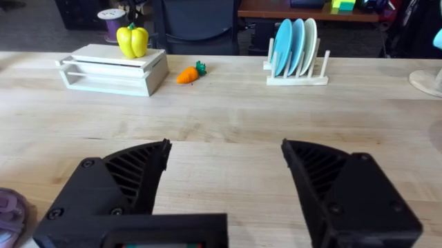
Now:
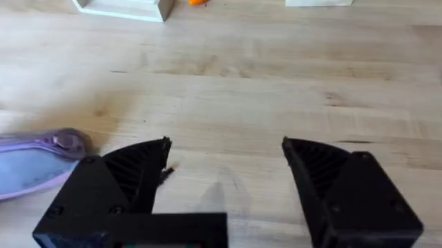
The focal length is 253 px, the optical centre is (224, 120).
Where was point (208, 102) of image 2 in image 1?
[190, 166]
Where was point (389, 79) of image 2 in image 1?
[380, 143]
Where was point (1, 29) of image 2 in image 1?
out of view
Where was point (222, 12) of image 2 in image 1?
[206, 89]
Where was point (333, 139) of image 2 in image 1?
hidden
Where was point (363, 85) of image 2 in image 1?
[356, 149]
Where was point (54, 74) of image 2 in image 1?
[20, 141]
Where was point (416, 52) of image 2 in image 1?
[398, 119]
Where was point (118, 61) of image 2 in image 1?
[95, 128]
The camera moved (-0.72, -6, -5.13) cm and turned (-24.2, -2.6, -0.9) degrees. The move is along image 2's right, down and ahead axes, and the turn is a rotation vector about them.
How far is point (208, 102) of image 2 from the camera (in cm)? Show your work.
Same point in image 1: (190, 166)
Lens distortion: small
With the camera's turn undone = (190, 166) rotated by (24.2, 2.6, 0.9) degrees = (202, 57)
Parallax in y = 57 - 102 = -45 px
Pixels from centre = 57 - 120 = -63 px
Depth = (focal length * move down - pixels from centre * move ahead) / parallax = (253 * (-6) - (-63) * (-5.13)) / (-45) = (-1518 - 323.19) / (-45) = -1841.19 / (-45) = 40.9 cm
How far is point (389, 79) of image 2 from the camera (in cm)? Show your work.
Same point in image 1: (380, 143)
Lens distortion: small
With the camera's turn undone = (380, 143) rotated by (24.2, 2.6, 0.9) degrees = (406, 35)
Parallax in y = 35 - 79 = -44 px
Pixels from centre = 35 - 120 = -85 px
Depth = (focal length * move down - pixels from centre * move ahead) / parallax = (253 * (-6) - (-85) * (-5.13)) / (-44) = (-1518 - 436.05) / (-44) = -1954.05 / (-44) = 44.4 cm
